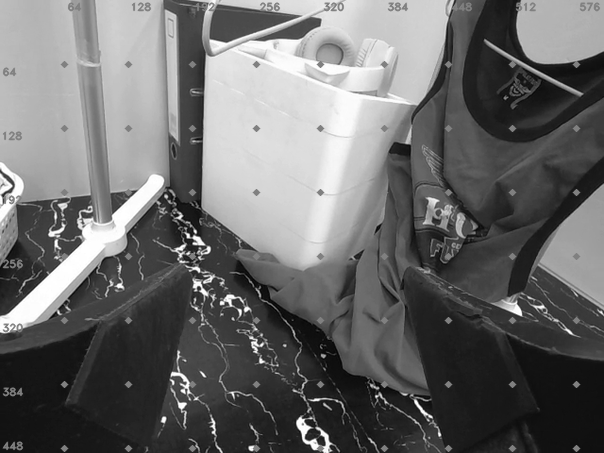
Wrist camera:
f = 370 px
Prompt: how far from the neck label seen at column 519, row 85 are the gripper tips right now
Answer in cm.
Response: Approximately 37.8 cm

